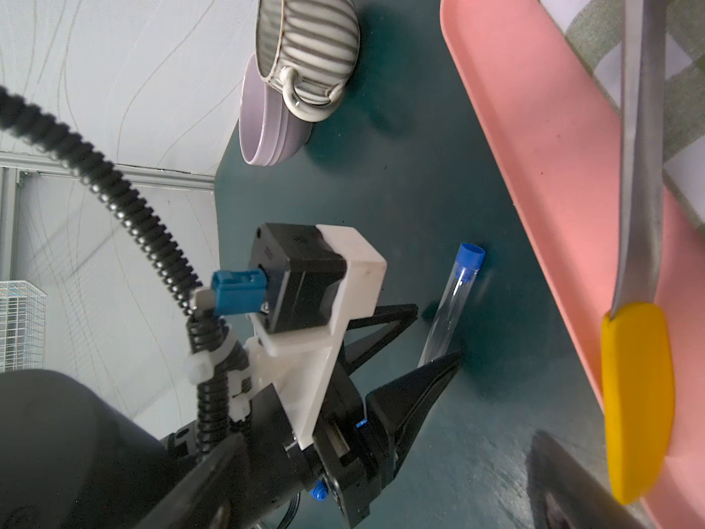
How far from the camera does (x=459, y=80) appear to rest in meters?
0.224

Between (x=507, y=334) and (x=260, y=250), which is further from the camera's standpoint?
(x=507, y=334)

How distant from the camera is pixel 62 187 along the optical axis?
2.713ft

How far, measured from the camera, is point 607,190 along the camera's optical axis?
14.4 cm

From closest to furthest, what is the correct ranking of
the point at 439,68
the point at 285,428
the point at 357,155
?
the point at 285,428, the point at 439,68, the point at 357,155

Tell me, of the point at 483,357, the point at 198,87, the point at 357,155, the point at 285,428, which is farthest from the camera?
the point at 198,87

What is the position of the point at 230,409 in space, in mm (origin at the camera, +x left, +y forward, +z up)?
(48, 143, -55)

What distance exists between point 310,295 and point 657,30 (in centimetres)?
15.4

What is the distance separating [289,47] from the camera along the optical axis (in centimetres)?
28.7

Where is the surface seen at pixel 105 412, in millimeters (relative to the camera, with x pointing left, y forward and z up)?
(87, 128, -49)

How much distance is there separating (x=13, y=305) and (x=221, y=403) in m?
0.864

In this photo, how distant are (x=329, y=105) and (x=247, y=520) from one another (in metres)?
0.293

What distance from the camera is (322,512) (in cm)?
39.9

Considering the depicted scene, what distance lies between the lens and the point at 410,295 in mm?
266

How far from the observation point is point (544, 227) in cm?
16.3

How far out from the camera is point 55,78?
627 millimetres

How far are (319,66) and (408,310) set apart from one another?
0.214 meters

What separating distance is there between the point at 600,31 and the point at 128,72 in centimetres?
73.7

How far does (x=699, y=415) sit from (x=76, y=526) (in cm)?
21.6

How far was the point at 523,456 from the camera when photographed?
0.602ft

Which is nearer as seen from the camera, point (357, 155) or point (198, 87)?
point (357, 155)

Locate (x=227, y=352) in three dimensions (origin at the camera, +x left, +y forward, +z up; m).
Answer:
(0.047, 0.135, -0.032)
